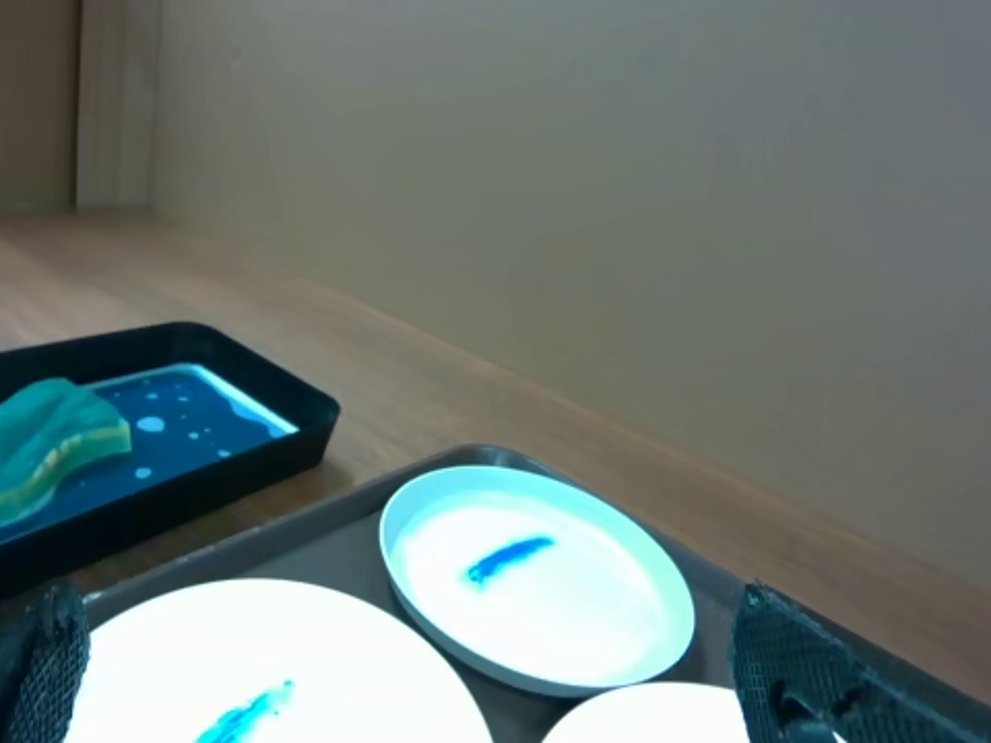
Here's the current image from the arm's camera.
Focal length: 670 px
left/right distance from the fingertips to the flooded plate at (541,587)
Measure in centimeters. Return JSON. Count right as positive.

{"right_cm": 7.7}

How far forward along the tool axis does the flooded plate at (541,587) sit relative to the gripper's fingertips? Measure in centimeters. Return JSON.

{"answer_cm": 23.5}

